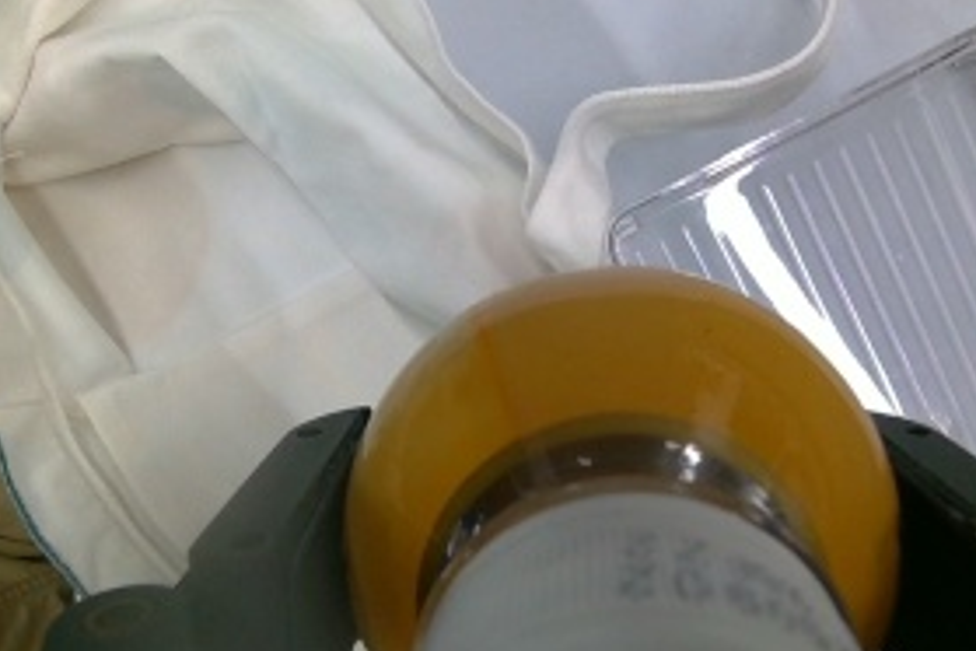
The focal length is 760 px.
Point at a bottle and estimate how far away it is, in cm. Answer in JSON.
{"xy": [620, 512], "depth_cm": 6.4}
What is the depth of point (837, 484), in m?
0.08
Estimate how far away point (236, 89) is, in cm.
23.8
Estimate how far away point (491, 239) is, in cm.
23.2
